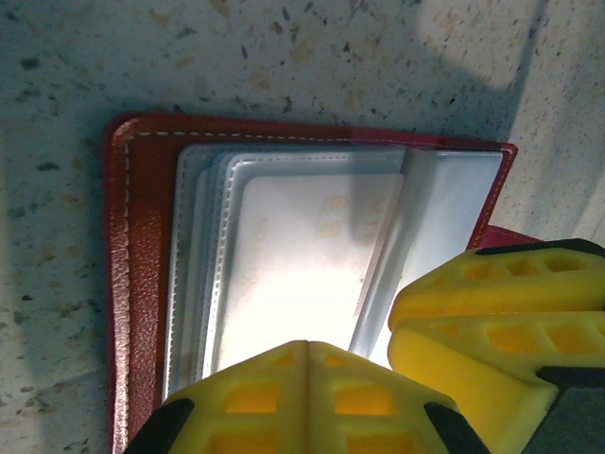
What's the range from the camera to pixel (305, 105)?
roughly 8.7 cm
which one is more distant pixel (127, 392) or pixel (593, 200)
pixel (593, 200)
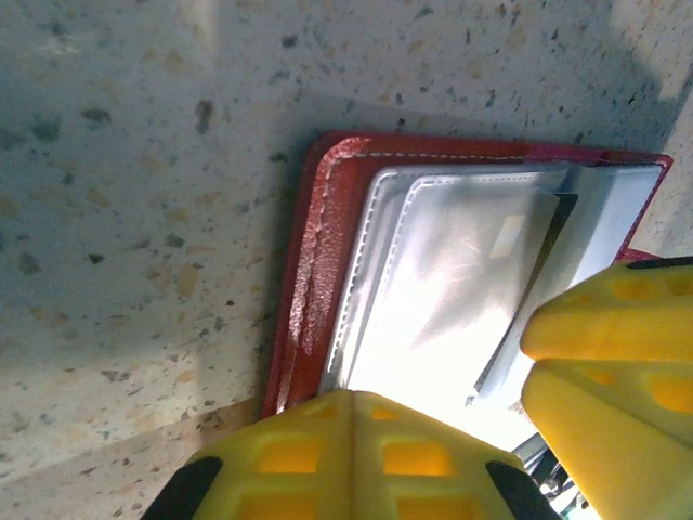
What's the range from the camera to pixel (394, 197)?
roughly 7.2 cm
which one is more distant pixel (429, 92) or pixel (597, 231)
pixel (597, 231)
